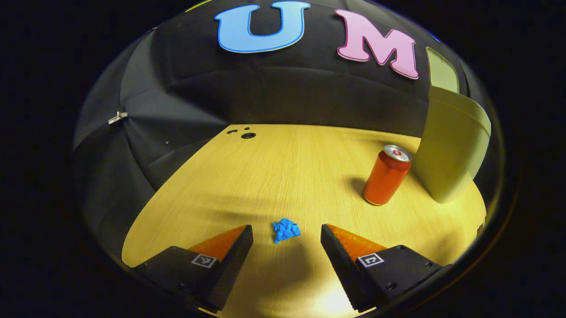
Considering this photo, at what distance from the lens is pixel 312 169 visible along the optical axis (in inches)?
12.57

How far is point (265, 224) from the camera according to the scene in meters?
0.194

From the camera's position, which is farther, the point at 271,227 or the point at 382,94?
the point at 382,94

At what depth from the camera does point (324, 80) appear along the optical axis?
1.330 ft

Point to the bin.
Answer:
(451, 151)

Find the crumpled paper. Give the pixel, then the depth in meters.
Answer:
(286, 230), 0.174 meters

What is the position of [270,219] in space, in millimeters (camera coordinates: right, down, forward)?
(-19, 105, 202)

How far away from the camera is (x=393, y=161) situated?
0.569 ft

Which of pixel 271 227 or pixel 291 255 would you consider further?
pixel 271 227

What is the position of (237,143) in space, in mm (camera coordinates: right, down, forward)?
(-146, -55, 439)

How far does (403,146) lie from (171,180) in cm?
78.1

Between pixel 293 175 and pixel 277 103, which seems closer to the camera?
pixel 293 175

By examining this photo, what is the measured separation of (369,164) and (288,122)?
0.345 metres

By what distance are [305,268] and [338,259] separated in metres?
0.087

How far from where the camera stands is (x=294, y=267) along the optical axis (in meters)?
0.130

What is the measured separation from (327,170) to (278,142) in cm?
19.5

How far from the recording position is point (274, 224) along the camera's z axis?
190 millimetres

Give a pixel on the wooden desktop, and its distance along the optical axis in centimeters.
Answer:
(282,178), 29.3 centimeters

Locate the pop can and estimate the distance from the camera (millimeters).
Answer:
(387,175), 184 millimeters

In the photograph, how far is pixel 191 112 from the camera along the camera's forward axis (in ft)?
1.599

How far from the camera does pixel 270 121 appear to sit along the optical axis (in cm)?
54.9
